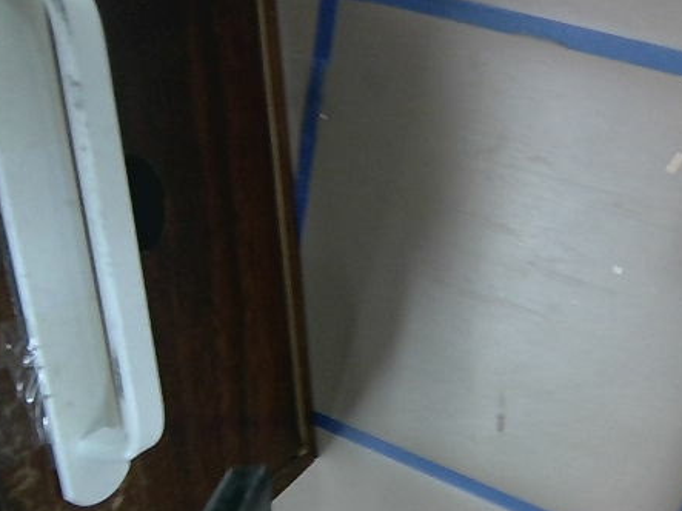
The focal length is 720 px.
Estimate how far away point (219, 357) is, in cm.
33.6
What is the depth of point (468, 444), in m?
0.39
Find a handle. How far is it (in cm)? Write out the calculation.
Pixel: (65, 247)
Edges: (3, 224), (129, 200)
Size in pixels = sqrt((129 - 3)**2 + (224 - 200)**2) = 128 px
Real size ~ 3.9 cm
Distance from the camera = focal length * real size / size in pixels = 720 * 3.9 / 128 = 21.9 cm
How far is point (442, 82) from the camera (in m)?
0.34
